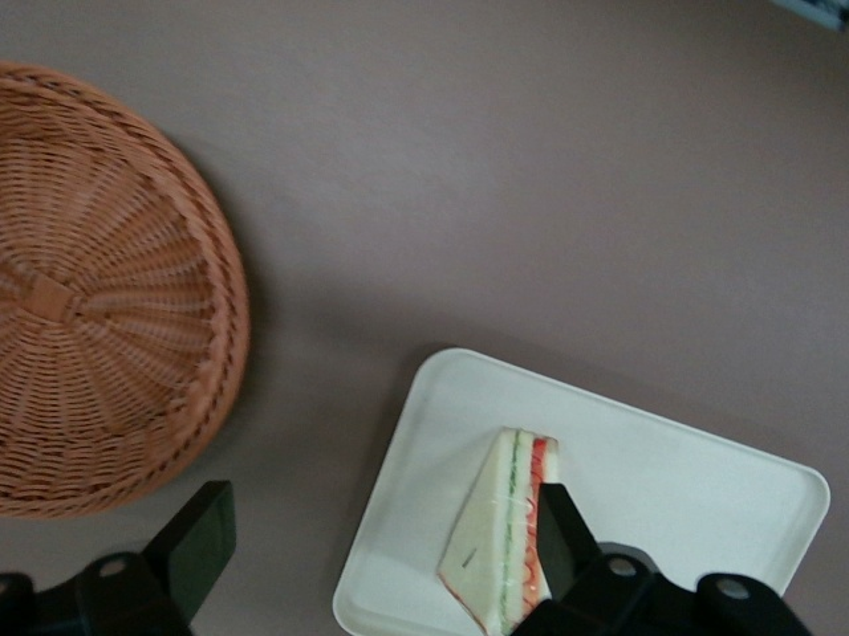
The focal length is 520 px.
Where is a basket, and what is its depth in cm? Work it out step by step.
Position in the image: (125, 292)
Endpoints: (124, 107), (124, 502)
Apparent size = 502 − 107 = 395 px
Real size ≈ 25.6 cm
Distance = focal length × real size ÷ apparent size = 520 × 25.6 ÷ 395 = 33.7 cm
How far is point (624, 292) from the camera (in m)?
0.40
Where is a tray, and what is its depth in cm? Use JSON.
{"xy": [694, 497], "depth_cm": 43.9}
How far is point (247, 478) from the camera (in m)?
0.41
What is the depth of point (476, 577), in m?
0.37
